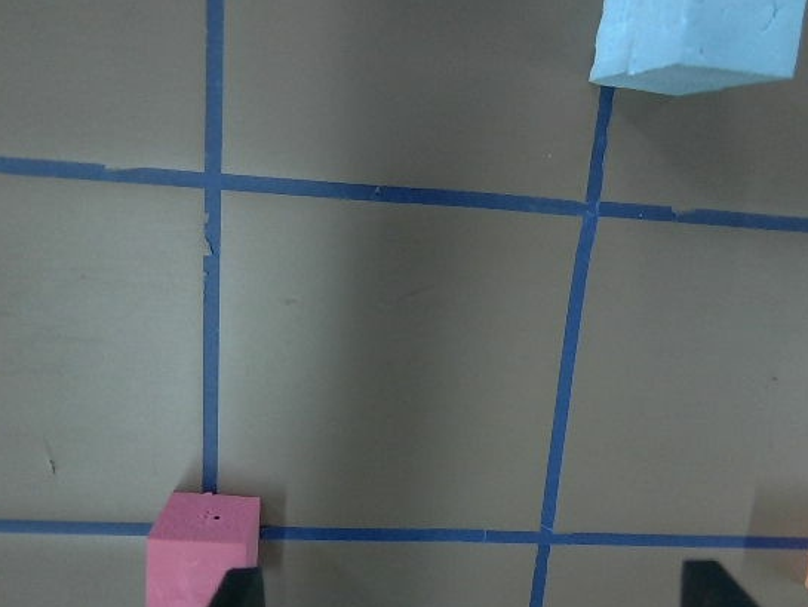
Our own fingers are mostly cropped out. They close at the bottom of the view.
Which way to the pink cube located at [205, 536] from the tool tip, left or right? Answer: left
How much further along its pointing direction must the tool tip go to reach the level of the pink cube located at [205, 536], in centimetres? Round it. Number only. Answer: 25
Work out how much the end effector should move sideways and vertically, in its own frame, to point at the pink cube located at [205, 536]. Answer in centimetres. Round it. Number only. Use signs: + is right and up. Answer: (-14, -10)
